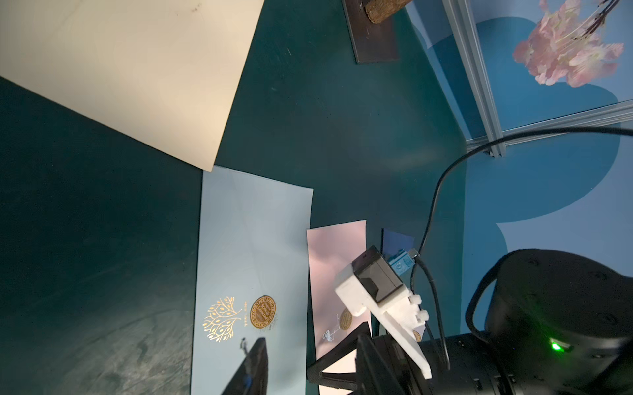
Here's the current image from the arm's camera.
(1) Looking at this photo, what's the depth of the point at 106,108? Use a full sentence.
Solution: Seen from the camera, the point at 106,108 lies at a depth of 12.5 centimeters.
(2) Tell me if the point at 273,283 is nearer to the camera than 9 centimeters.
Solution: No.
(3) What's the distance to the point at 231,22 from the camera position? Use a full sentence.
Solution: The distance from the camera to the point at 231,22 comes out to 17.5 centimeters.
(4) What's the range from the camera to the point at 292,239? Use a full sentence.
Solution: The point at 292,239 lies at roughly 21.5 centimeters from the camera.
(5) Checking: how far is the point at 572,176 from my camera right now? Use a full sentence.
Solution: The distance from the camera to the point at 572,176 comes out to 56.6 centimeters.
